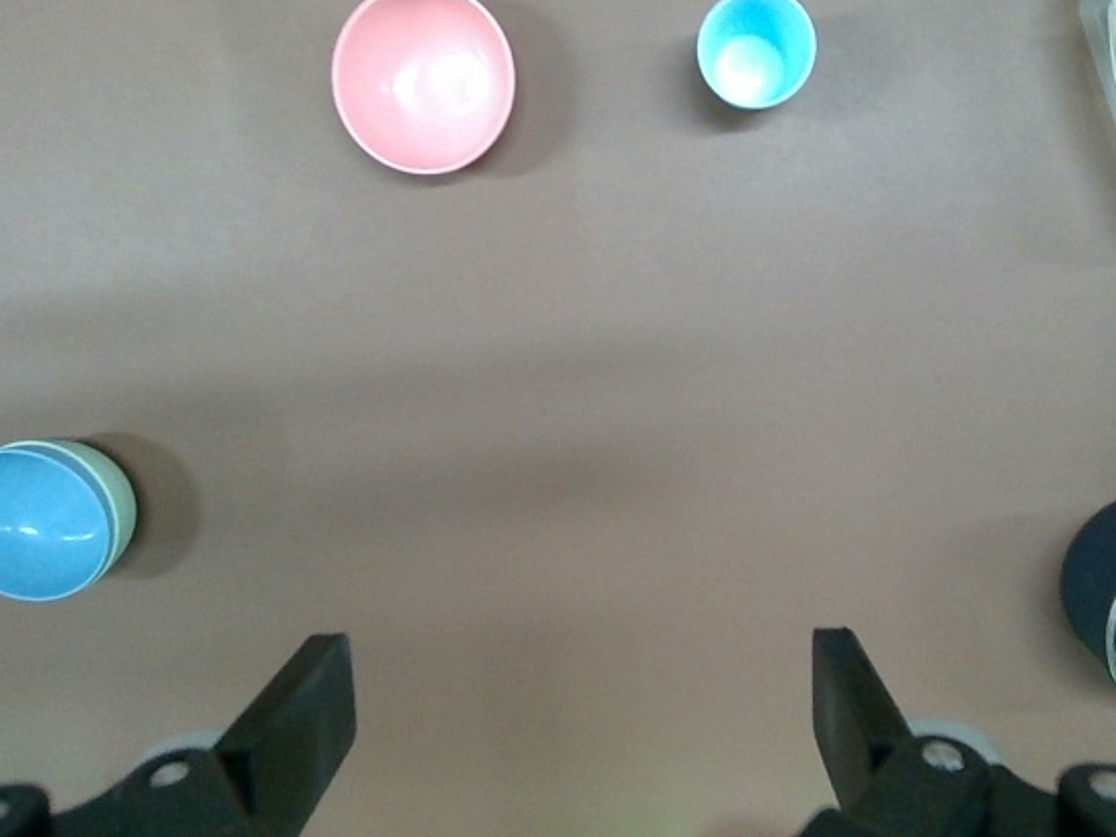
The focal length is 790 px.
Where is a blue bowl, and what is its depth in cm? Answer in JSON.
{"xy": [51, 542], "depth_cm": 64.9}
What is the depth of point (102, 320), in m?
0.67
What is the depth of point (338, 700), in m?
0.14
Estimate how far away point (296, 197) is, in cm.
63.9
